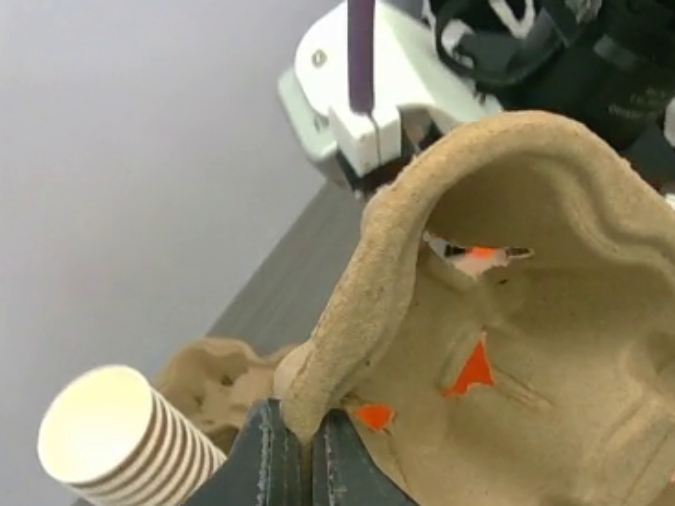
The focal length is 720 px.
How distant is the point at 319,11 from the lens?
0.885 meters

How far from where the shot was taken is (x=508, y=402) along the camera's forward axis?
17.0cm

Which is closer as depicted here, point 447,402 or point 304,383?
point 304,383

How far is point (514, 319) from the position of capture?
0.169m

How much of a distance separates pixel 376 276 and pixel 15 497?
2.371 ft

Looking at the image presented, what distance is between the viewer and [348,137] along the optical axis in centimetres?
22.2

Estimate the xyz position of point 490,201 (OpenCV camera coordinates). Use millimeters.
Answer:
(30, -10, 144)

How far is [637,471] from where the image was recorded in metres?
0.166

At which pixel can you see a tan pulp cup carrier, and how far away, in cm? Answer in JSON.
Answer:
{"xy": [558, 365], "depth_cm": 16.8}

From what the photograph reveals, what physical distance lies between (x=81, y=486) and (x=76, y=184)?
0.332 metres

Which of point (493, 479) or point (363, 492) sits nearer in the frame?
point (363, 492)

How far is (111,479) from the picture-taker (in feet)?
1.494

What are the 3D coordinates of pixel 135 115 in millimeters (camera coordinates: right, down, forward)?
(-200, -134, 724)

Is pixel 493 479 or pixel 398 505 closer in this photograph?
pixel 398 505

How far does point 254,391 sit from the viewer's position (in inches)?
25.31

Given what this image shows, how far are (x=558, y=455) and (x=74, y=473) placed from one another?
37.6 centimetres

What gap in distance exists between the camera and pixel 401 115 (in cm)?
22.8

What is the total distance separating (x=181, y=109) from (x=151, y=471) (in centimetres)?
41.8
